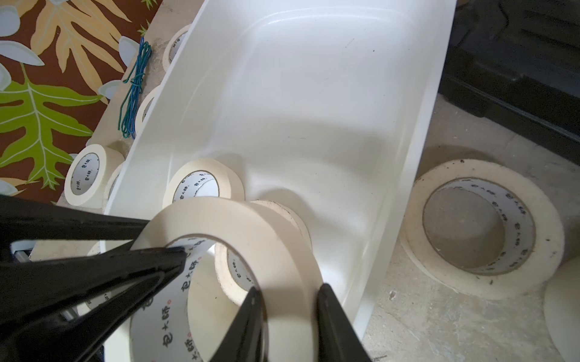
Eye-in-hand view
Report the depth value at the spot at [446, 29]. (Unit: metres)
Around 0.177 metres.
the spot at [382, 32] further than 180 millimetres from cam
Yes.
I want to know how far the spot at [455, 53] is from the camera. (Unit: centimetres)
Around 19.7 centimetres.
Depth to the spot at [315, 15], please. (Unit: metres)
Around 0.335 metres.
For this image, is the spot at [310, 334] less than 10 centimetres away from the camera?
Yes.
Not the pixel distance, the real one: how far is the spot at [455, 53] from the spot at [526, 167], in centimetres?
Around 13.3 centimetres.
